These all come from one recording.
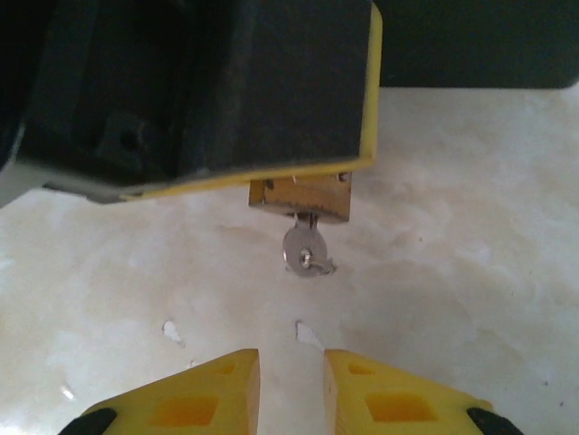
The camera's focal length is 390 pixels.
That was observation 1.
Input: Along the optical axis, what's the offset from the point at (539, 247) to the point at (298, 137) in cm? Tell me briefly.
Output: Looks like -9.3 cm.
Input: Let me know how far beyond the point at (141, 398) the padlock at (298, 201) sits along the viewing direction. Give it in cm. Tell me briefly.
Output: Roughly 3.2 cm farther from the camera.
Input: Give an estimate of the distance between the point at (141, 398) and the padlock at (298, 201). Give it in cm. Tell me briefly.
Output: 5.6 cm
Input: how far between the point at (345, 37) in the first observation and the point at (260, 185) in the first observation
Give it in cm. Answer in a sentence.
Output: They're about 4.2 cm apart.
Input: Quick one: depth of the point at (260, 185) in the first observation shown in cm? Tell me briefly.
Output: About 9.9 cm from the camera.
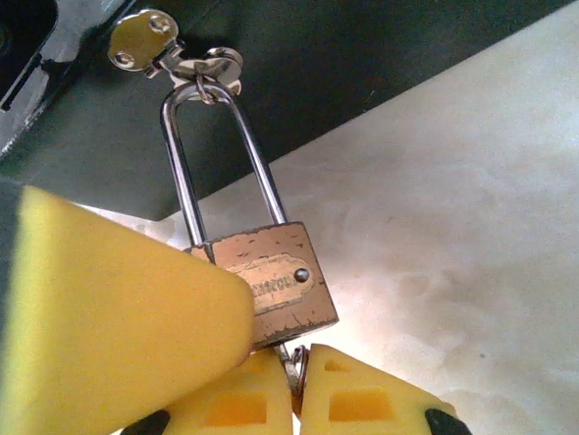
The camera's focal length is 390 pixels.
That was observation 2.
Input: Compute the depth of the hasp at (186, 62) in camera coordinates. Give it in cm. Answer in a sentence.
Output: It's roughly 10.5 cm from the lens.
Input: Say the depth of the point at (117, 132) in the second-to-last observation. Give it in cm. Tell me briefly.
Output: 5.0 cm or so.
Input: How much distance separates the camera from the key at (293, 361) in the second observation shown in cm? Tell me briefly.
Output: Looks like 8.2 cm.
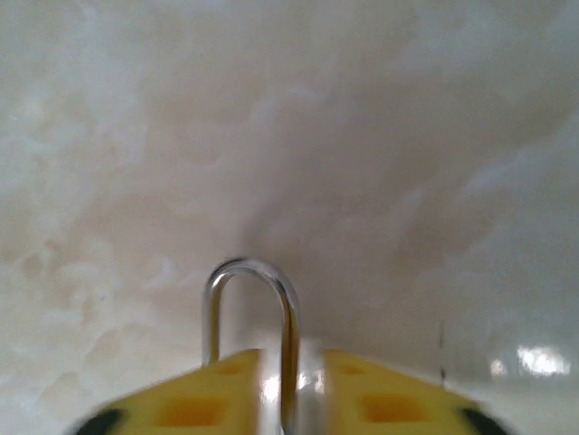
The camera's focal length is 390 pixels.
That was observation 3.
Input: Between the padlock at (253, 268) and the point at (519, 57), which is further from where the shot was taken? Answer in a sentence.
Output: The padlock at (253, 268), it's more distant.
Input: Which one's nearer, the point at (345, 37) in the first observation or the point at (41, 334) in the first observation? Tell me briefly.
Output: Going with the point at (345, 37) in the first observation.
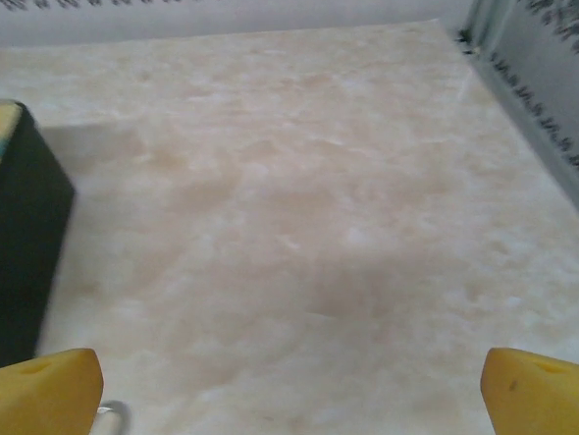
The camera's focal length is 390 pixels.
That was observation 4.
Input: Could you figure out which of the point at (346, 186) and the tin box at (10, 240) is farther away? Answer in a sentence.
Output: The point at (346, 186) is farther.
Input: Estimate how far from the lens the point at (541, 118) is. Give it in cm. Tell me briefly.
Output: 44.3 cm, roughly.
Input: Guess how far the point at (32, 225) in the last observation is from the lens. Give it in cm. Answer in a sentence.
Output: It's roughly 25.2 cm from the lens.
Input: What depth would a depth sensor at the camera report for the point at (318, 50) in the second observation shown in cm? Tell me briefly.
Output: Around 11.4 cm.
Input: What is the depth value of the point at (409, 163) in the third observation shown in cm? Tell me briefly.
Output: Maybe 8.9 cm.
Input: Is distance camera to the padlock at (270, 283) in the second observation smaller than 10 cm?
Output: Yes
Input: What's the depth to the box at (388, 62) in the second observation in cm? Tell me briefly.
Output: About 12.3 cm from the camera.
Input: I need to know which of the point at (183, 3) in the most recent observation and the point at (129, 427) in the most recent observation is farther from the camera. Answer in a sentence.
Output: The point at (183, 3) in the most recent observation is further.
